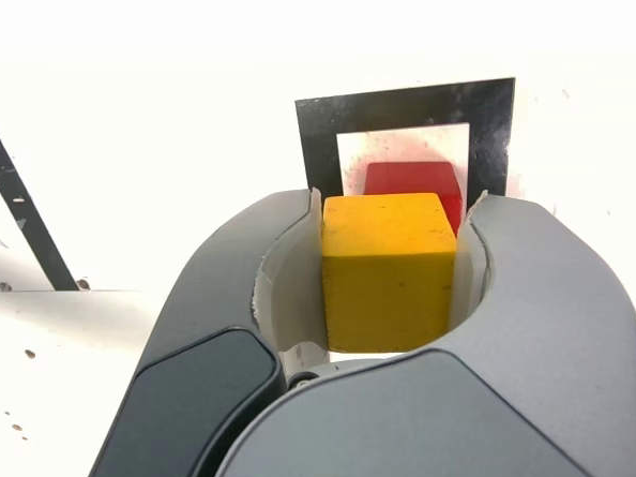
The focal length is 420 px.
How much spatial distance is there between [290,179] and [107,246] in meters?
0.129

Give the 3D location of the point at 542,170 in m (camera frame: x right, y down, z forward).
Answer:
(0.106, -0.032, 0.195)

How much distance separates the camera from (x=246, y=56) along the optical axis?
0.189 metres

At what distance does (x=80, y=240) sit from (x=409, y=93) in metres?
0.215

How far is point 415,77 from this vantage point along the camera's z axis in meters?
0.183

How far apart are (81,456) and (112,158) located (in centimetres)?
32.4

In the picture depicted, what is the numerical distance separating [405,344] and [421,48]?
12.5cm

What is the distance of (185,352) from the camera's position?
0.072 meters

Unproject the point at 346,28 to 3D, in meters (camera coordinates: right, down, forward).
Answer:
(0.012, -0.090, 0.177)

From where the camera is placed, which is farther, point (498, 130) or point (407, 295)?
point (498, 130)

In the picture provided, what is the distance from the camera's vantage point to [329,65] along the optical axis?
0.186 meters

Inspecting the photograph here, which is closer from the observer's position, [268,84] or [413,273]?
[413,273]

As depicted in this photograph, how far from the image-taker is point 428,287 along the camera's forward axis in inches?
4.59

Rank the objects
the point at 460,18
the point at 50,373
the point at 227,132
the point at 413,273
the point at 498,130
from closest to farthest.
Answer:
the point at 413,273 → the point at 460,18 → the point at 498,130 → the point at 227,132 → the point at 50,373

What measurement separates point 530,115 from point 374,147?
7.0cm

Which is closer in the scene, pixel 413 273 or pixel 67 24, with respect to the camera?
pixel 413 273

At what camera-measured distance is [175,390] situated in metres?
0.066

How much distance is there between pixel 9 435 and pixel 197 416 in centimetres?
46.6

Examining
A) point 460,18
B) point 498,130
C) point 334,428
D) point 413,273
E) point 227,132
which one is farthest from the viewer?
point 227,132

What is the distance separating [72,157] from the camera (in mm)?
231

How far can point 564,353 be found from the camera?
0.061 meters

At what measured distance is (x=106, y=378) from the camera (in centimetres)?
32.9

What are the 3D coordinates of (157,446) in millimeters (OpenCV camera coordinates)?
(-23, 29, 59)
